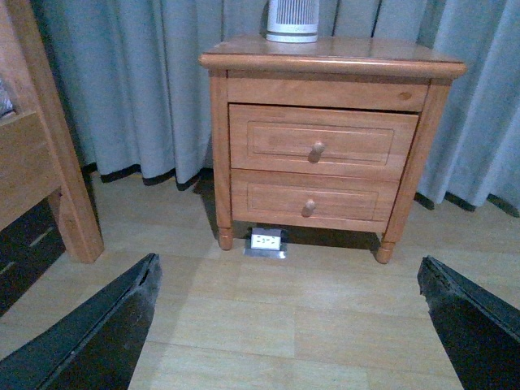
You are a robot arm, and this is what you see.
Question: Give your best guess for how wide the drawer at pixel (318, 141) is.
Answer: About 13.4 centimeters, judging by the image.

